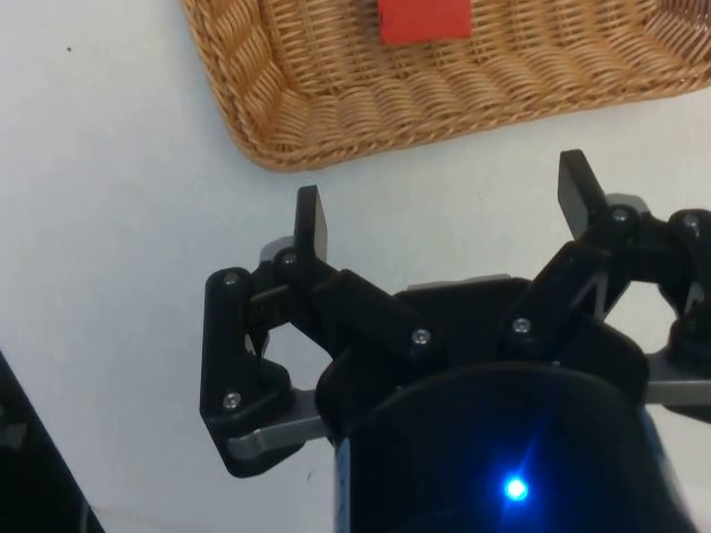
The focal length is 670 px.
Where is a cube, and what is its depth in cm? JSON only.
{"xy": [422, 18], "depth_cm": 36.7}
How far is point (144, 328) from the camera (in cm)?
55.4
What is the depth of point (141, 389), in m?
0.58
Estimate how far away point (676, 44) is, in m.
0.40
